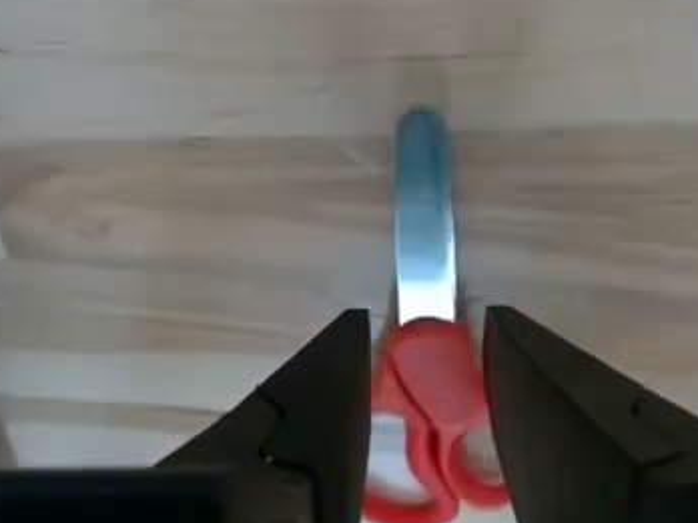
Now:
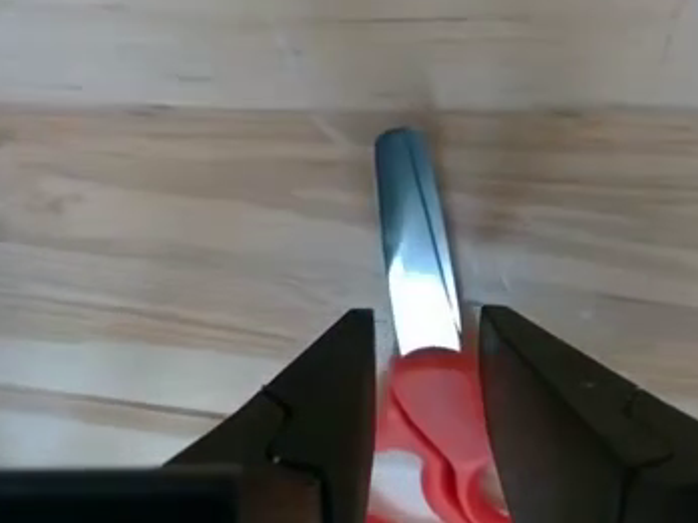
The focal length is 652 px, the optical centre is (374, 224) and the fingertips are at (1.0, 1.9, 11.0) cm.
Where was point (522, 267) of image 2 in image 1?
[520, 265]
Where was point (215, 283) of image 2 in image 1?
[241, 292]
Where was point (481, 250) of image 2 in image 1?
[484, 252]
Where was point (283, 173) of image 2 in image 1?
[310, 192]
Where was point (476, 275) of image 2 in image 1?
[479, 273]
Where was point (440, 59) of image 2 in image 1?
[450, 90]
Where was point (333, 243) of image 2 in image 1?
[352, 251]
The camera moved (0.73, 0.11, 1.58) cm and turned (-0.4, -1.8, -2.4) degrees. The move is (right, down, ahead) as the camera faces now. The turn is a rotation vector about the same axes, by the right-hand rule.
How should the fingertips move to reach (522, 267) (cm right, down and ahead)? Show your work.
In image 1: (520, 265)
Lens distortion: small
With the camera's turn undone = (520, 265) rotated by (0.4, 1.8, 2.4) degrees = (540, 267)
Shift in x = 540 - 522 = 18 px
Pixels from centre = 540 - 374 = 166 px
Depth = (focal length * move right - pixels from centre * move ahead) / shift = (652 * 0.73 - 166 * 1.58) / 18 = (475.96 - 262.28) / 18 = 213.68 / 18 = 11.9 cm
Right of the camera = (x - centre x) * depth / focal length = (522 - 374) * 11.9 / 652 = 2.7 cm
Down from the camera = (y - centre y) * depth / focal length = (267 - 224) * 11.9 / 652 = 0.8 cm
From the fingertips = (right, down, depth) - fingertips = (2.7, 0.8, 11.9) - (1.0, 1.9, 11.0) = (1.7, -1.1, 0.9) cm
Would the fingertips close on that exact spot? maybe
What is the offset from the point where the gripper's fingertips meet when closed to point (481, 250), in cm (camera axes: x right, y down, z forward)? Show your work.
In image 1: (484, 252)
Lens distortion: small
With the camera's turn undone = (484, 252) rotated by (0.4, 1.8, 2.4) degrees = (504, 253)
Shift in x = 504 - 481 = 23 px
Pixels from centre = 504 - 374 = 130 px
Depth = (focal length * move right - pixels from centre * move ahead) / shift = (652 * 0.73 - 130 * 1.58) / 23 = (475.96 - 205.4) / 23 = 270.56 / 23 = 11.8 cm
Right of the camera = (x - centre x) * depth / focal length = (481 - 374) * 11.8 / 652 = 1.9 cm
Down from the camera = (y - centre y) * depth / focal length = (250 - 224) * 11.8 / 652 = 0.5 cm
From the fingertips = (right, down, depth) - fingertips = (1.9, 0.5, 11.8) - (1.0, 1.9, 11.0) = (0.9, -1.4, 0.8) cm
Would the fingertips close on that exact spot? maybe
